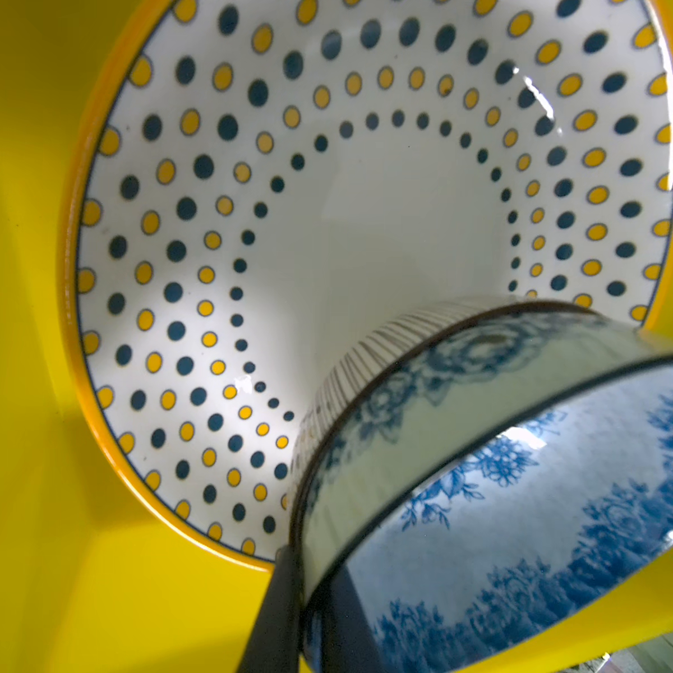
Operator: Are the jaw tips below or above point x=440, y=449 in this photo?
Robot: below
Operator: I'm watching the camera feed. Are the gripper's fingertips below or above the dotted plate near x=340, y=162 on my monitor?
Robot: below
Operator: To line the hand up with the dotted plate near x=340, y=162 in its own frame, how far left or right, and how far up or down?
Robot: right: 13 mm, up: 83 mm
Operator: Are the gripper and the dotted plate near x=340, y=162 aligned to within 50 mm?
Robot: no
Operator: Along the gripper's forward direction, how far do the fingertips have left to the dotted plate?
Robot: 71 mm
